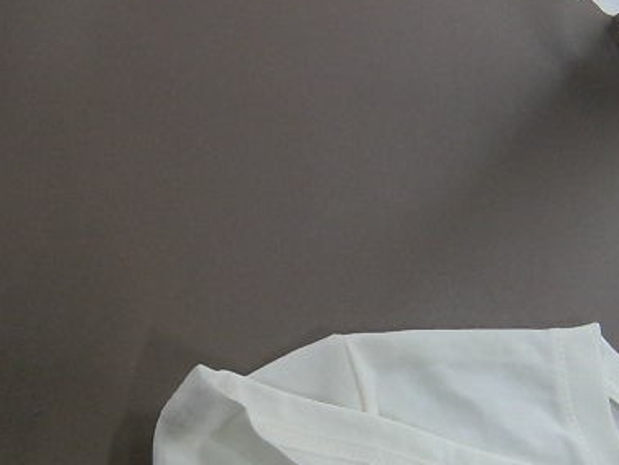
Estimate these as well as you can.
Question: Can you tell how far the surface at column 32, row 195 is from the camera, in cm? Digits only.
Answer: 29.1

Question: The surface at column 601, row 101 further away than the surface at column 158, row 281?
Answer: yes

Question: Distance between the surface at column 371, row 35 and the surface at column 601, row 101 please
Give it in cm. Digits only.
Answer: 14.2

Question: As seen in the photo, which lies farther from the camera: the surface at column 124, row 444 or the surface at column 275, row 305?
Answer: surface at column 275, row 305

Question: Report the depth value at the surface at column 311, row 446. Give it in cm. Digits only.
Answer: 28.4

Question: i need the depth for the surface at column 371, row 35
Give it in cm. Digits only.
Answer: 40.1

